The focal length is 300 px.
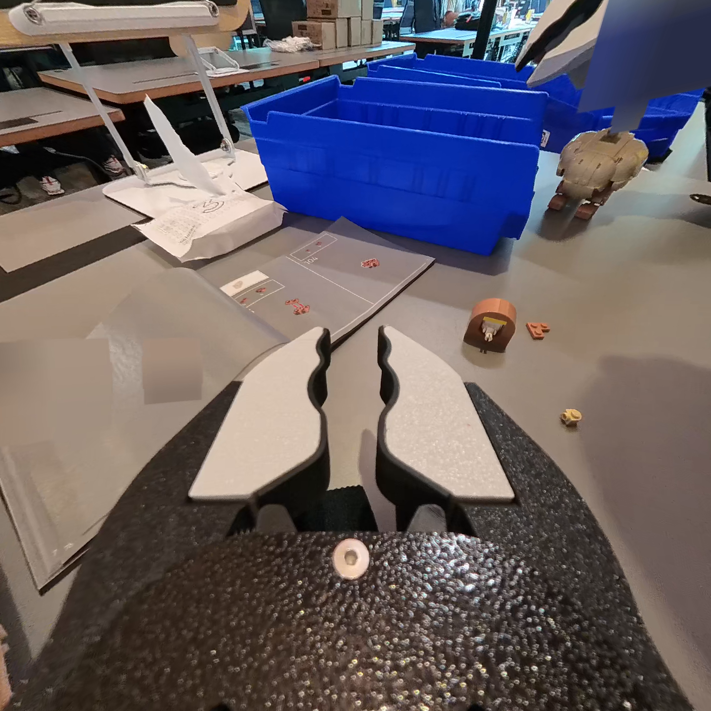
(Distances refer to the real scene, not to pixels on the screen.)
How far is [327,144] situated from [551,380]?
11.34 inches

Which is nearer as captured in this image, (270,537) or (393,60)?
(270,537)

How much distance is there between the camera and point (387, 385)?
99mm

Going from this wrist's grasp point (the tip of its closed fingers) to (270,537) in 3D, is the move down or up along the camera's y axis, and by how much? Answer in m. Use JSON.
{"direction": "down", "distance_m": 0.042}

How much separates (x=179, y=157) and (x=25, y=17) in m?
0.153

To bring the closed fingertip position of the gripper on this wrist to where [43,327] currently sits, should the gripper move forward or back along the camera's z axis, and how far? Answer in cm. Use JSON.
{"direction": "forward", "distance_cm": 10.0}

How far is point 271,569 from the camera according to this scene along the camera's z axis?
0.048m

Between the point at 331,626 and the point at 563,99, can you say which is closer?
the point at 331,626

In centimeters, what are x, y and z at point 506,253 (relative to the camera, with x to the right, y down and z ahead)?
(16.1, -10.9, 31.8)

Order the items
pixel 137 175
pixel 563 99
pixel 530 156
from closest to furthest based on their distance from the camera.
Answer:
1. pixel 530 156
2. pixel 137 175
3. pixel 563 99

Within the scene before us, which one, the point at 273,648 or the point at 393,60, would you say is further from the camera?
the point at 393,60

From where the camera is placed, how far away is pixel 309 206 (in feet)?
1.168

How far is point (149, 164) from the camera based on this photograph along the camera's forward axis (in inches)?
91.53

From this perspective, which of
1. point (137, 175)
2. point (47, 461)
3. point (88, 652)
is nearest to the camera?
point (88, 652)

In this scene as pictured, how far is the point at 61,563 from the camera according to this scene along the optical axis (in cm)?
14.0

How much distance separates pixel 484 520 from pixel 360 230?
334 mm

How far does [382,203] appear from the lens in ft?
1.031

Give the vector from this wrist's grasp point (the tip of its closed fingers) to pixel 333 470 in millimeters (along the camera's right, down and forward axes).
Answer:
(-12, 77, 29)

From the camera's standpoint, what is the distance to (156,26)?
0.345 m

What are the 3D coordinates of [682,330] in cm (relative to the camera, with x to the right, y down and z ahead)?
(26.8, -2.0, 24.5)

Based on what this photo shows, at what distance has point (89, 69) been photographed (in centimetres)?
153.4

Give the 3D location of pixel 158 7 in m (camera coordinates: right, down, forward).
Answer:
(-0.223, -0.394, 0.338)

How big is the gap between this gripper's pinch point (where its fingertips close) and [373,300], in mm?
127

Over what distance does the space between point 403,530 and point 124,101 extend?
1.795 metres

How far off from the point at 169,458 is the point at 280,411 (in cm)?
2.8

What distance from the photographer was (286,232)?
34.3 centimetres

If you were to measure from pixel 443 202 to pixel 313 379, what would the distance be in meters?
0.266
